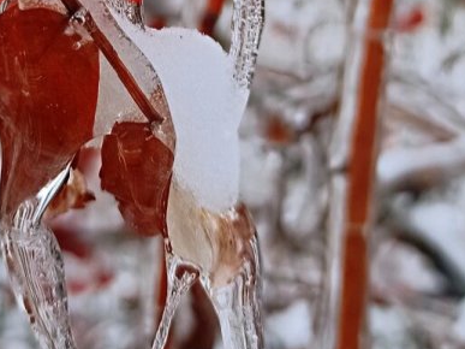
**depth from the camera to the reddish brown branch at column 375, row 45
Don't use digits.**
Forty-two centimetres

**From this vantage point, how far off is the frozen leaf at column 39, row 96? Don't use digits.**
Twenty-one centimetres

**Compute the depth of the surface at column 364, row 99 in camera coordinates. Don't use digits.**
Forty-two centimetres

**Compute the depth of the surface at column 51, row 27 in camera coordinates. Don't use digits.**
Twenty-one centimetres

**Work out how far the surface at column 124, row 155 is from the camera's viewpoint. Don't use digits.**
Twenty-two centimetres

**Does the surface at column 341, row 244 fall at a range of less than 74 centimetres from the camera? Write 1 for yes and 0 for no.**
1

